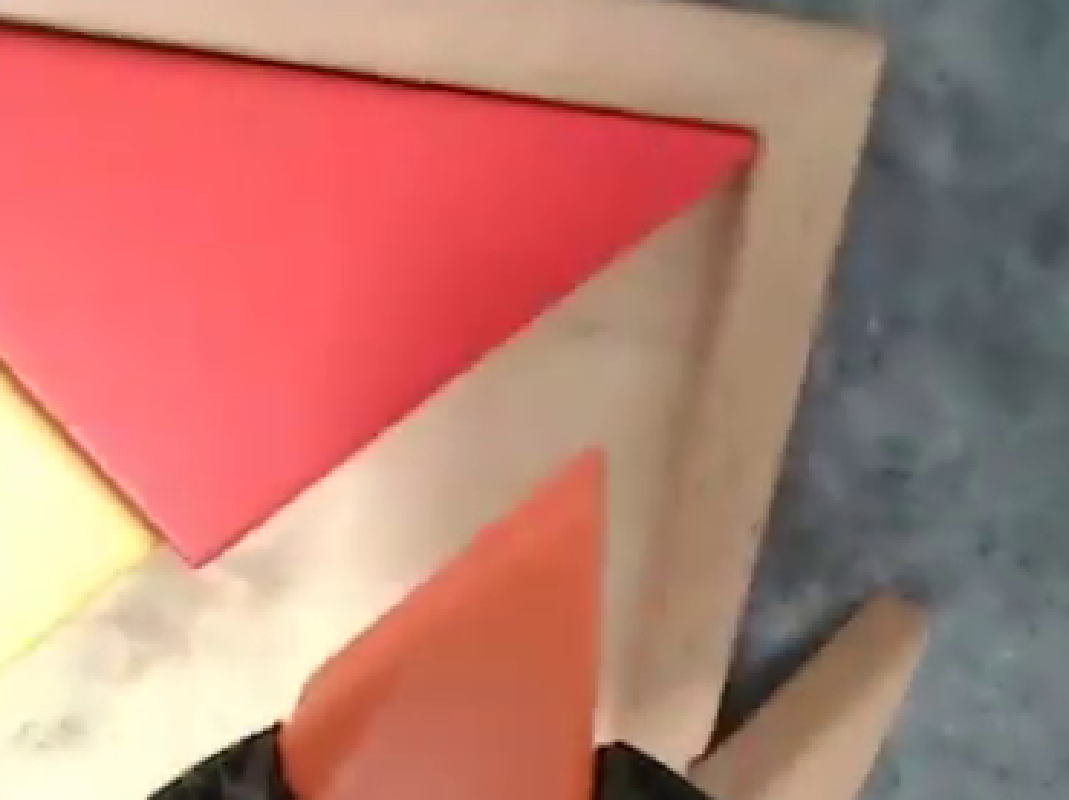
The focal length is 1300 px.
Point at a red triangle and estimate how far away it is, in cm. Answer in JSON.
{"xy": [229, 264], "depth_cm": 12.0}
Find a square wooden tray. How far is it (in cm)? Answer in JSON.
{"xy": [717, 296], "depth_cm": 12.6}
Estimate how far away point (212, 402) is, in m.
0.125
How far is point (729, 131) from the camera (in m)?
0.117
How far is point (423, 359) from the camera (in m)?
0.124
